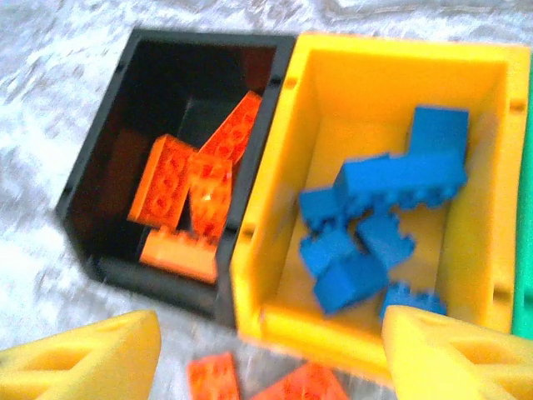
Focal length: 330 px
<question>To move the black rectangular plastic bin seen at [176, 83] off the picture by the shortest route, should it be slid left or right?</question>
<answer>left</answer>
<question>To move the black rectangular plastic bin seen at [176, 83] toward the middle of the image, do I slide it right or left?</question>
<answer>right</answer>
